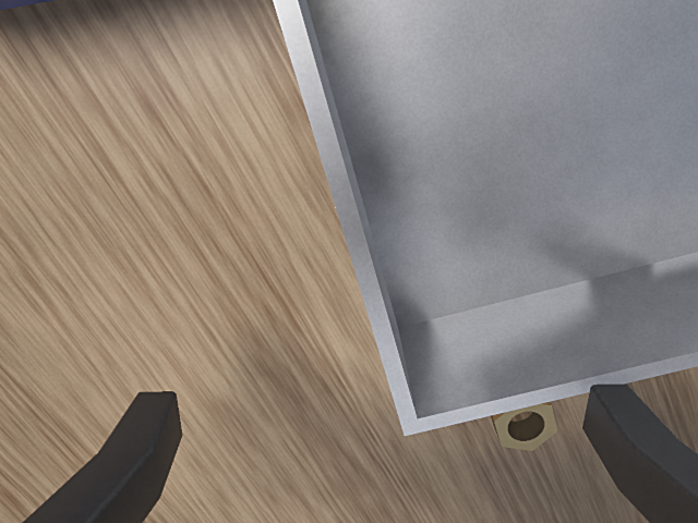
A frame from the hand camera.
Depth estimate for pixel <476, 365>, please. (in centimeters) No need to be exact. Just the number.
16
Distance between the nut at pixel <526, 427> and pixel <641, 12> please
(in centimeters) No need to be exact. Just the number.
13
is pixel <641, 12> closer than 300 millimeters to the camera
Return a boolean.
True
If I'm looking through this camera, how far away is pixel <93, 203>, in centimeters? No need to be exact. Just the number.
17
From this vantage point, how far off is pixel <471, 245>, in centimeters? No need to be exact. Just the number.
17
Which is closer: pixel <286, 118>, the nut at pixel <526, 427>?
pixel <286, 118>
